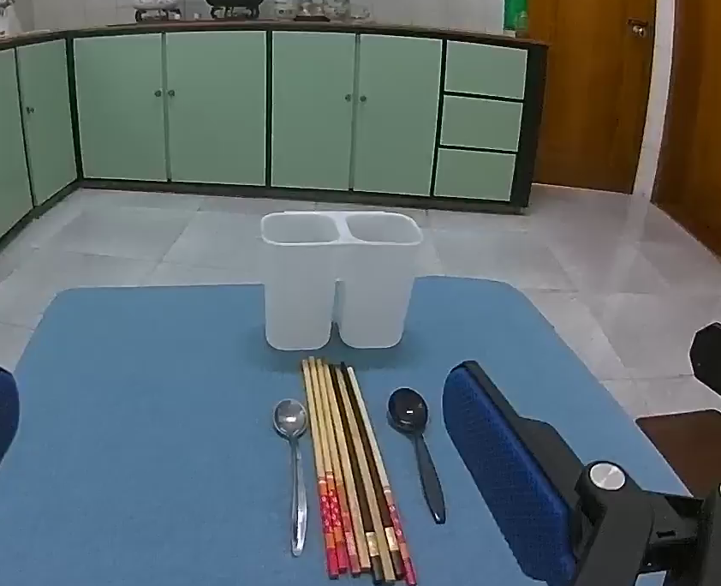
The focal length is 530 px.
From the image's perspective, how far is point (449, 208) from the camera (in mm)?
2288

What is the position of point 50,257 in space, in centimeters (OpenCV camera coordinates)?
(-106.7, -10.1, 159.0)

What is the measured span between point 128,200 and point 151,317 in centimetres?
181.9

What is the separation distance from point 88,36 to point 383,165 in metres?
1.414

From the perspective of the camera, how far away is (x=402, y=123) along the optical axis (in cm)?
209.2

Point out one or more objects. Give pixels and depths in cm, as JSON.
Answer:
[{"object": "blue mat", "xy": [145, 532], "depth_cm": 31.6}, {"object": "black spoon", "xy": [416, 446], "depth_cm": 41.8}, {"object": "white two-compartment holder", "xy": [340, 279], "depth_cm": 48.8}, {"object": "metal spoon", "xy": [294, 469], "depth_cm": 38.9}]

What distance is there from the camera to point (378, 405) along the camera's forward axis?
46.6 centimetres

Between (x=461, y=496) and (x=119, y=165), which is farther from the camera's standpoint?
(x=119, y=165)

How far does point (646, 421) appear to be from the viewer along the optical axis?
2.776 feet

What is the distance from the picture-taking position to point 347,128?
6.905ft

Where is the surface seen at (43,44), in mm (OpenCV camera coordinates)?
(-1254, -1000, 1660)

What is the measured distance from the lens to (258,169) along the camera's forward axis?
219.1 centimetres

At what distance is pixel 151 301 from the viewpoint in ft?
1.839

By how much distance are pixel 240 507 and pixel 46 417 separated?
189 millimetres

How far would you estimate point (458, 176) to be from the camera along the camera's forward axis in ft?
7.246

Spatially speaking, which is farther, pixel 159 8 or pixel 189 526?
pixel 159 8

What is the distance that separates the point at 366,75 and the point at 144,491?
1940 millimetres

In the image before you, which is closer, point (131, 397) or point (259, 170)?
point (131, 397)
